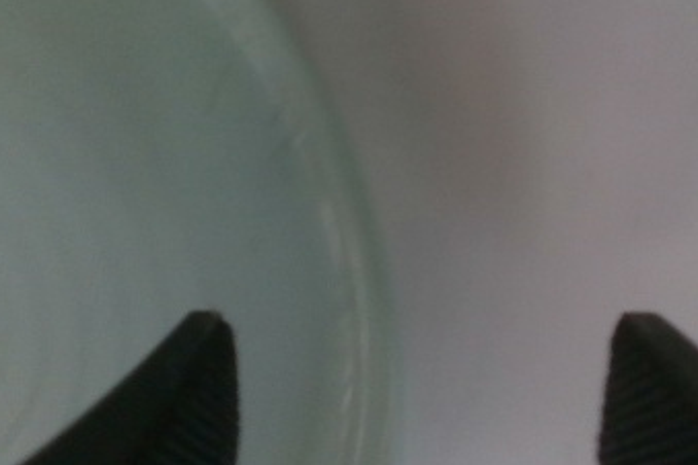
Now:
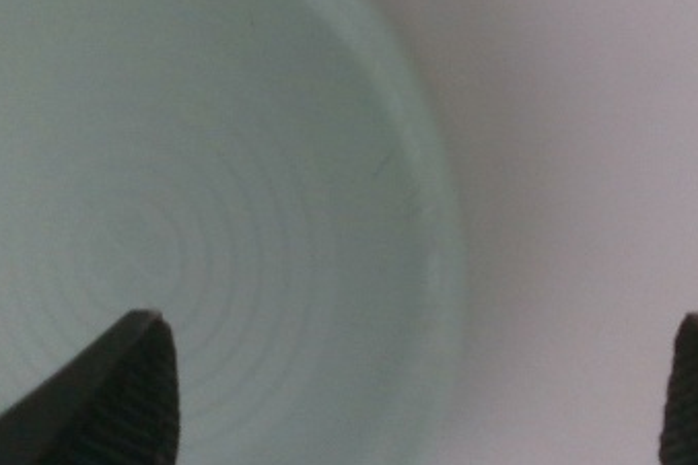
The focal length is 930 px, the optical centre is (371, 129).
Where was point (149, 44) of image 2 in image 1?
out of view
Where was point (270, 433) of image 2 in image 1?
out of view
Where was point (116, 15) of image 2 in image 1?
out of view
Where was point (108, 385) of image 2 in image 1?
on the gripper
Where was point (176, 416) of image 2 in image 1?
on the gripper
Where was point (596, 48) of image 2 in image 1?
out of view
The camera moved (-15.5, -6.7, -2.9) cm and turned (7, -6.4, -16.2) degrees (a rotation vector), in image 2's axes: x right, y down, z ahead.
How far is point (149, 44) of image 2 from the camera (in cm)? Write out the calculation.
Same point in image 1: out of view, so can't triangulate
Estimated depth ≈ 24.8 cm
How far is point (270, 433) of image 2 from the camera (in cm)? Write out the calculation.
Same point in image 1: out of view, so can't triangulate
Estimated depth ≈ 24.4 cm
